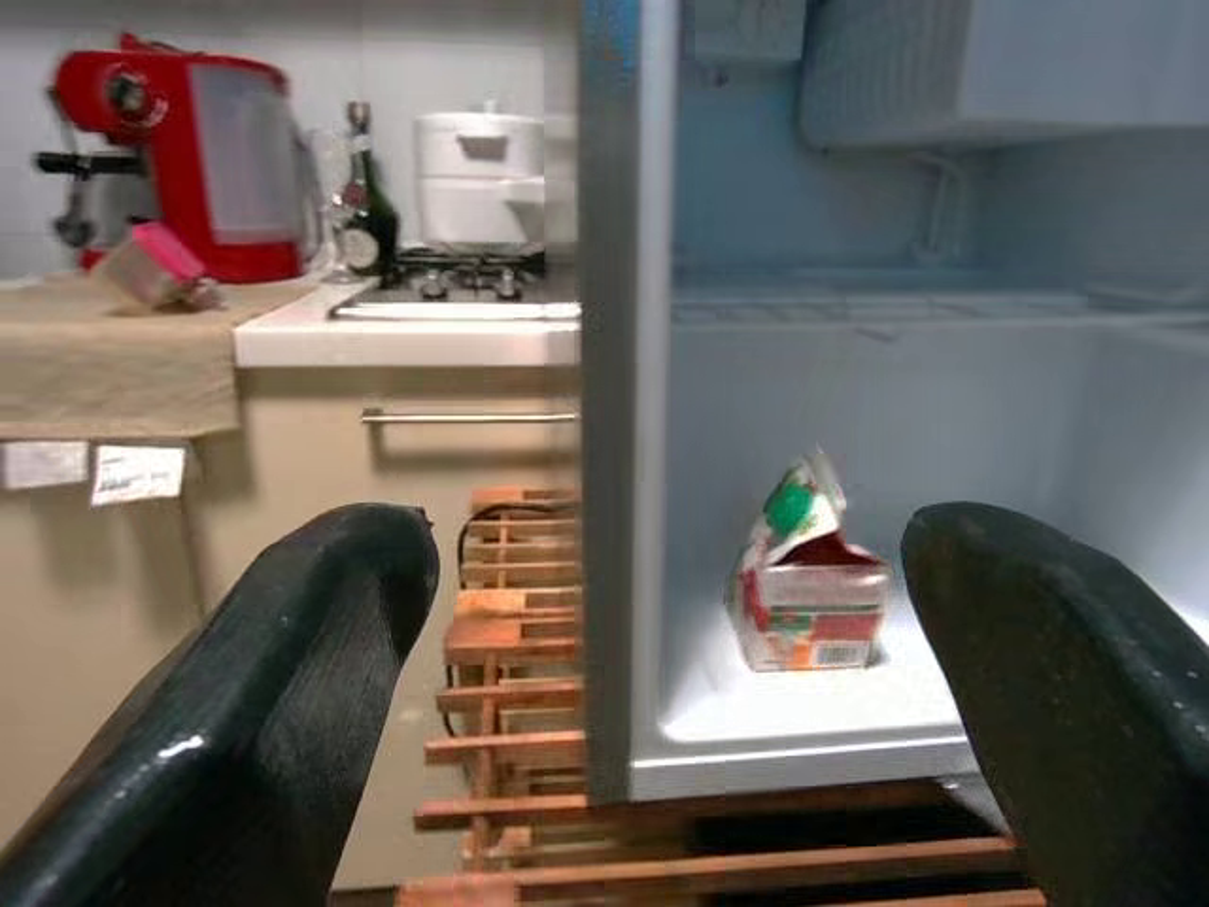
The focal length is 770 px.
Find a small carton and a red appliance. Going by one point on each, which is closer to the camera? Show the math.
Small carton: pixel (807, 594), depth: about 40.8 cm
Red appliance: pixel (203, 118), depth: about 93.2 cm
Depths: 40.8 < 93.2
Answer: small carton
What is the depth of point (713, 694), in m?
0.411
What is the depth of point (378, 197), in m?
1.099
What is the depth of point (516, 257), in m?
1.004
